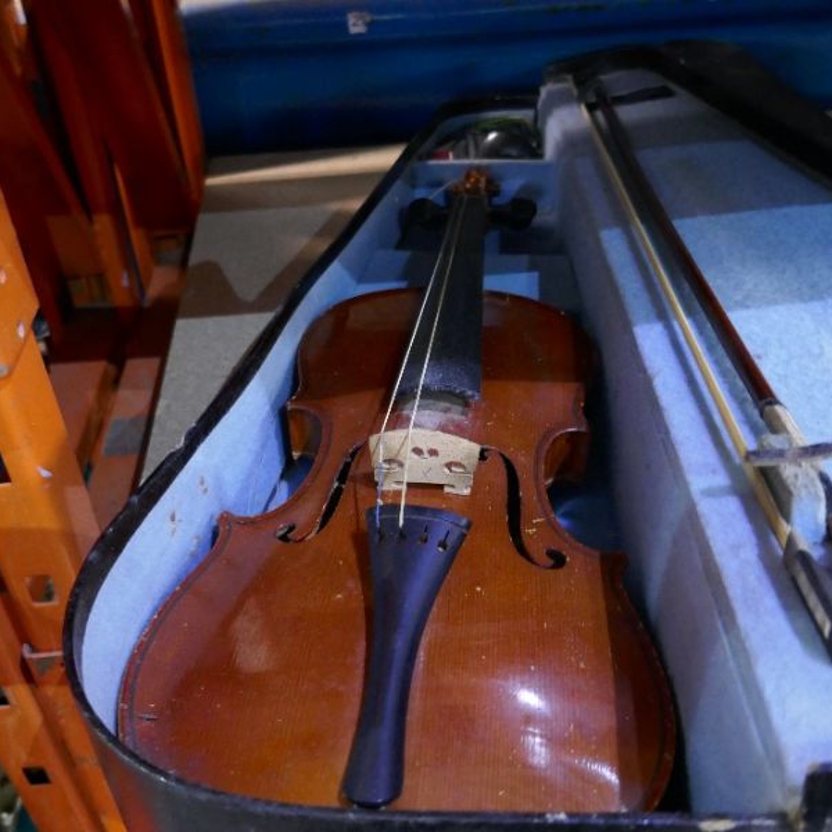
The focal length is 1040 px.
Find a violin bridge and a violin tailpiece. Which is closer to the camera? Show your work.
Violin bridge: pixel (423, 459), depth ≈ 44.6 cm
Violin tailpiece: pixel (395, 638), depth ≈ 36.4 cm
Compare the depths: 36.4 < 44.6
Closer: violin tailpiece
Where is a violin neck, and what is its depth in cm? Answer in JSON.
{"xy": [452, 309], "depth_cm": 54.8}
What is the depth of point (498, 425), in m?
0.481
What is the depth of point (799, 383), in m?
0.414
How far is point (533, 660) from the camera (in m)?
0.367
